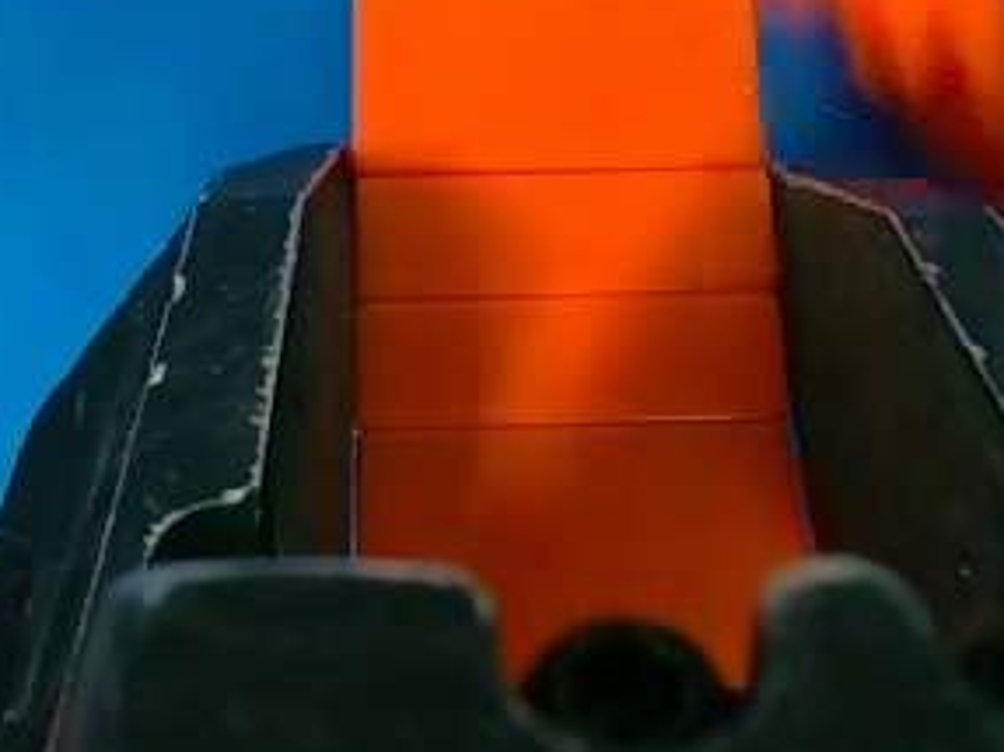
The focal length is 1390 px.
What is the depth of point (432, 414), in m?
0.097
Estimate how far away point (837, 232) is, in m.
0.089
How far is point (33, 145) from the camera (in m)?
0.133
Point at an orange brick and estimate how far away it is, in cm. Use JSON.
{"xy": [557, 89], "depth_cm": 10.6}
